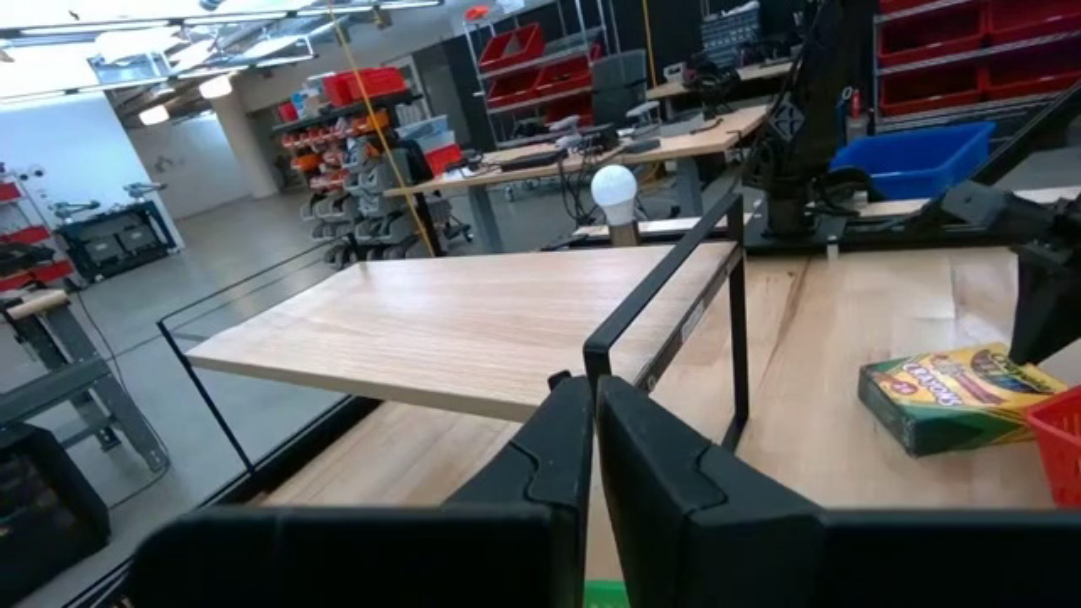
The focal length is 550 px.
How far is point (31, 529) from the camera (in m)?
1.80
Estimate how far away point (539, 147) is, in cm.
260.6
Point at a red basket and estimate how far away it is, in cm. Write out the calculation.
Pixel: (1053, 416)
Edge pixels: (1053, 397), (1053, 495)
Size in pixels = 495 - 397 = 98 px
Actual size ~ 5.3 cm
Depth = focal length * actual size / size in pixels = 550 * 5.3 / 98 = 29.7 cm
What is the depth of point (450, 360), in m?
0.31
